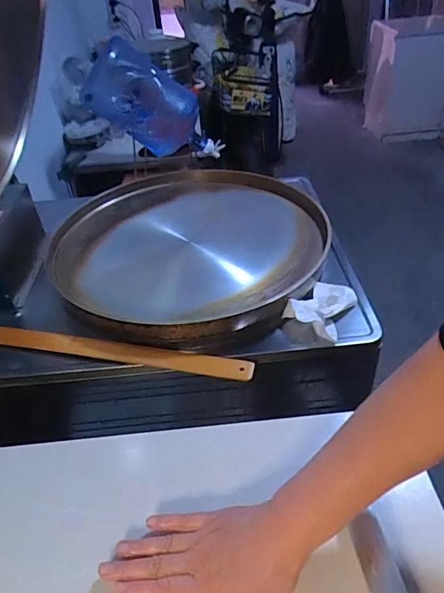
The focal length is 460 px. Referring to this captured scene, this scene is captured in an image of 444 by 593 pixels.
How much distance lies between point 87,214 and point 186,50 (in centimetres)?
122.1

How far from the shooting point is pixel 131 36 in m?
2.355

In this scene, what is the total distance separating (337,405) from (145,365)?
361mm

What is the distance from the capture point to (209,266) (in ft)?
3.073

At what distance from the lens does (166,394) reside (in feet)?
2.628

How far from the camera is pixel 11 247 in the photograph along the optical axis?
1.054m

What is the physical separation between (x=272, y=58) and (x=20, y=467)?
2032 mm

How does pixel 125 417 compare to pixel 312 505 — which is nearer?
pixel 312 505

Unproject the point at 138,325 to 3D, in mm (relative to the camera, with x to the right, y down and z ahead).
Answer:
(-135, 46, 746)

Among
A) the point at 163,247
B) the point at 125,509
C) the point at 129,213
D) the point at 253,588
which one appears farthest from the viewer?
the point at 129,213

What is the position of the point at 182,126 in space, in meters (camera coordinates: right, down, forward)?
(-0.140, -0.600, 1.628)

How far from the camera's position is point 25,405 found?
0.790 metres

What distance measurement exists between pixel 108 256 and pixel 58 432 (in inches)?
13.70

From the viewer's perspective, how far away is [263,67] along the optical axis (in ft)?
6.999

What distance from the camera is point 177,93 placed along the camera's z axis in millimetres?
1558

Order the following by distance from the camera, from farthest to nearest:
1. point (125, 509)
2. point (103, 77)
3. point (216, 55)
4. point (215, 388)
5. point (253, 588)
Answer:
point (216, 55), point (103, 77), point (215, 388), point (125, 509), point (253, 588)

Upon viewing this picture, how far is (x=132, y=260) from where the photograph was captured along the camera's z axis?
944 millimetres

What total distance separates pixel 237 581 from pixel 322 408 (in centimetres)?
48.8

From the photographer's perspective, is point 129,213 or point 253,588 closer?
point 253,588

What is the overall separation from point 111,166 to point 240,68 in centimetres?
84.8

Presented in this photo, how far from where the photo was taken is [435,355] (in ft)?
1.160

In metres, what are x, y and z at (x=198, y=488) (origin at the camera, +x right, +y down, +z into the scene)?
(-0.025, 0.206, 0.495)

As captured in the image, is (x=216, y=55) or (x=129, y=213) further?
(x=216, y=55)
